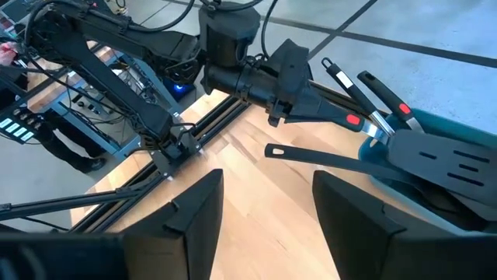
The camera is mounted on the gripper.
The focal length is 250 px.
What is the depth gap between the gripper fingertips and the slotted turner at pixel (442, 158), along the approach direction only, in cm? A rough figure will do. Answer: 24 centimeters
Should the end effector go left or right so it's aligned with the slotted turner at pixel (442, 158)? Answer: right
